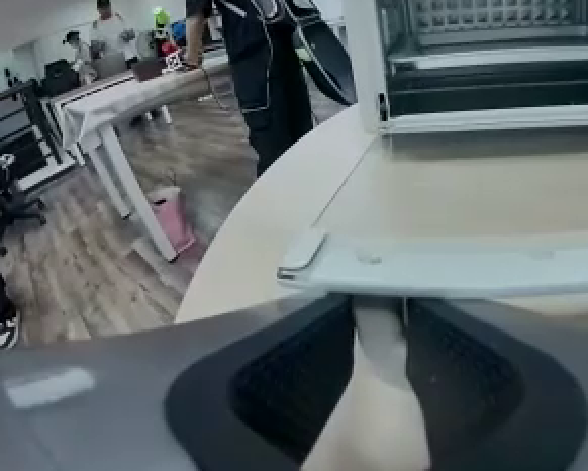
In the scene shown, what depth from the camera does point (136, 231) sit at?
1.846 m

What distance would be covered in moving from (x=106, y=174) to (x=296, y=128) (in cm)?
124.5

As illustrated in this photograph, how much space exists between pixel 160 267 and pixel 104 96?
2.800 feet

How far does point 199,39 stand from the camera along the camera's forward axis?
120.7cm

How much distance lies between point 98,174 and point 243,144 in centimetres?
142.9

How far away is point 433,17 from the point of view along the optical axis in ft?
1.181

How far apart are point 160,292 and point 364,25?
4.690 feet

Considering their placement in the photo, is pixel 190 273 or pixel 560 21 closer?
pixel 560 21

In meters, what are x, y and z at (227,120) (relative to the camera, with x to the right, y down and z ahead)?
(-0.753, -1.179, 3.157)

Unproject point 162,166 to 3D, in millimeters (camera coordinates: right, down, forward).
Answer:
(-1111, -518, 2538)

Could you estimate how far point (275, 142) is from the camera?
1405mm

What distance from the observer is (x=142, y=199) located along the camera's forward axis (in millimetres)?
1334

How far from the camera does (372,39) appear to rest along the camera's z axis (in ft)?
0.775

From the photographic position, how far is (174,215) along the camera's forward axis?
1.490 m

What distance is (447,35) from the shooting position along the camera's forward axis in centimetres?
36.4

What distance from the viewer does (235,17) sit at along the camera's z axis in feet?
3.560

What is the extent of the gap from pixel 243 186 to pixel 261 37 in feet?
3.374

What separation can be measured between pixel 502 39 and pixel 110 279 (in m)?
1.822

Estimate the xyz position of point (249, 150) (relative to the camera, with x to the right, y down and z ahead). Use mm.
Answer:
(-370, -654, 2413)
